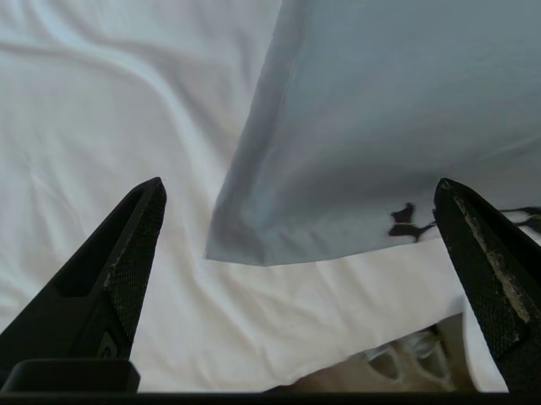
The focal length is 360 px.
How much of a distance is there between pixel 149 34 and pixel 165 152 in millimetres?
90

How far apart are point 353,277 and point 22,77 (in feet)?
0.958

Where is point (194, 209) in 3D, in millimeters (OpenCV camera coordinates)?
(-58, 6, 276)

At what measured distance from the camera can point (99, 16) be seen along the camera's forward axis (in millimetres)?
266

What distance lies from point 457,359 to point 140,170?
1.081 ft

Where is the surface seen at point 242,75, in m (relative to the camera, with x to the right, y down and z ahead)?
(-0.022, -0.098, 0.281)

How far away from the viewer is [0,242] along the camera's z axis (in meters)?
0.258

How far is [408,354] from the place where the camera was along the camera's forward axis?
0.332 m

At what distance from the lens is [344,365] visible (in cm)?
31.9

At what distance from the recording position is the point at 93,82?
0.871 feet

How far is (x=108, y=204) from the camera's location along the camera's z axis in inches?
10.50

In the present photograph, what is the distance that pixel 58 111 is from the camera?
26.2 cm

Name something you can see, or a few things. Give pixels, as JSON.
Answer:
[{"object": "penguin pillow", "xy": [418, 113]}]

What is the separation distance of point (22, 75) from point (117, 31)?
2.92 inches

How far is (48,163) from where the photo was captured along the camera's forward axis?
0.858 feet

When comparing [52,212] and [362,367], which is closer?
[52,212]

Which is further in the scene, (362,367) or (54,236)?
(362,367)
